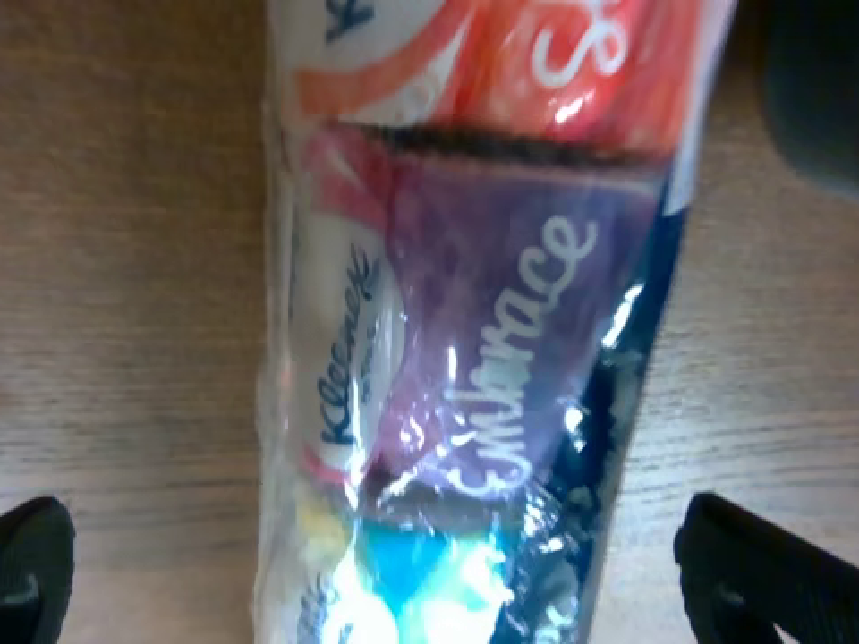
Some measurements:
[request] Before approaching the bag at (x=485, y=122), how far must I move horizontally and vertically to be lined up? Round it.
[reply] Right 0.01 m, up 0.06 m
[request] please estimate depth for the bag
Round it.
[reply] 0.07 m
